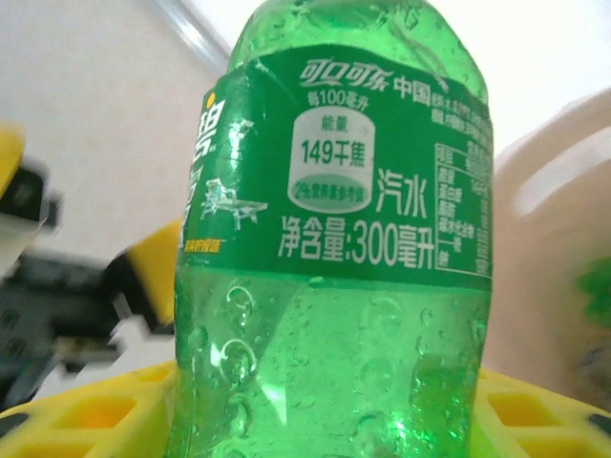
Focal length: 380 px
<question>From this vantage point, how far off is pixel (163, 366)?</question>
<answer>8.3cm</answer>
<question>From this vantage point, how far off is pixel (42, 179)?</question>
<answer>22.8cm</answer>
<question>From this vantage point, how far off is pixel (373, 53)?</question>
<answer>5.6cm</answer>
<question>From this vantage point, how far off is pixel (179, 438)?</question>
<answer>5.9cm</answer>
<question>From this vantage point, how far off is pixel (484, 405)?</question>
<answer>6.7cm</answer>
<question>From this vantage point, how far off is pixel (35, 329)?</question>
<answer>16.8cm</answer>
